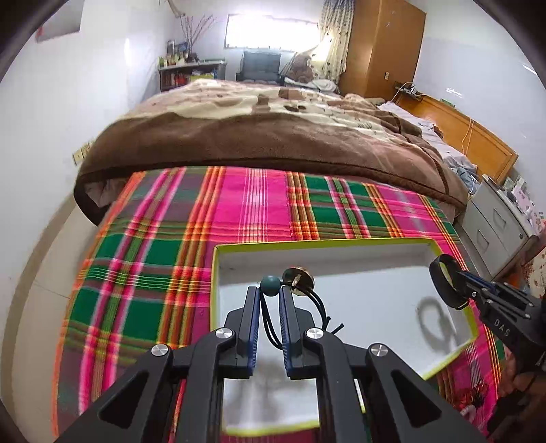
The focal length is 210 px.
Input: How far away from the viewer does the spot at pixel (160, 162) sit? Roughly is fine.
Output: 52 cm
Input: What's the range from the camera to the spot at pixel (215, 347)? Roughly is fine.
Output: 7 cm
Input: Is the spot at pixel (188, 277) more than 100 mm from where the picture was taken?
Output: yes
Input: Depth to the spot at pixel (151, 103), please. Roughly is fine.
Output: 65 cm
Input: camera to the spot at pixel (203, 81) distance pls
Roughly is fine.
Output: 120 cm
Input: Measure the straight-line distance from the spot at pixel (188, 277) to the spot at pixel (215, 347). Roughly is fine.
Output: 14 cm
